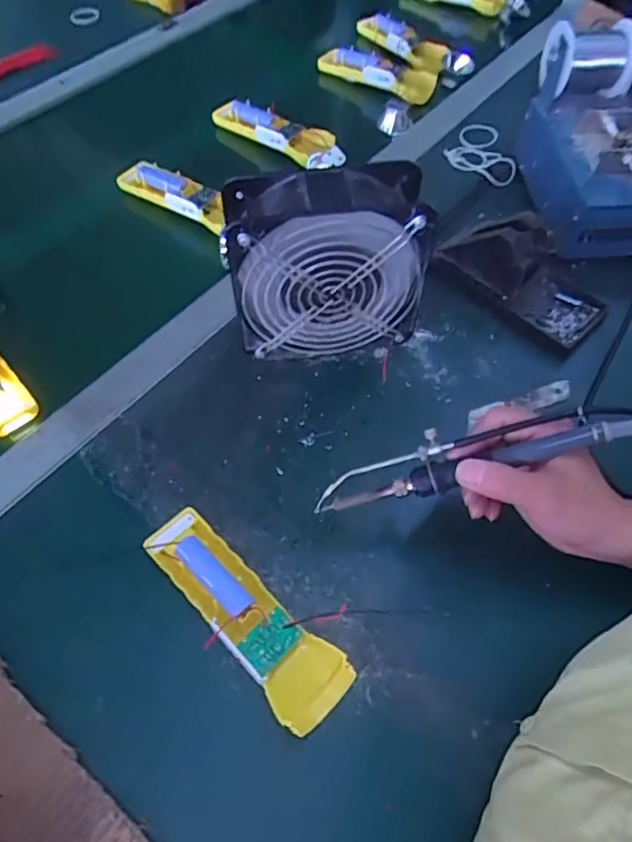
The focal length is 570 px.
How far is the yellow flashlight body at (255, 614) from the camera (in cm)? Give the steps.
Endpoints: (175, 515), (331, 711)
True span ≈ 16.4 cm
Span in pixels = √((331 - 175)² + (711 - 515)²) = 251 px
Distance from the camera = focal length × true span / span in pixels = 570 × 16.4 / 251 = 37.2 cm
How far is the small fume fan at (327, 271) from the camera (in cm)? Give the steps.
Endpoints: (220, 251), (431, 251)
True span ≈ 16.8 cm
Span in pixels = 431 - 220 = 211 px
Distance from the camera = focal length × true span / span in pixels = 570 × 16.8 / 211 = 45.4 cm
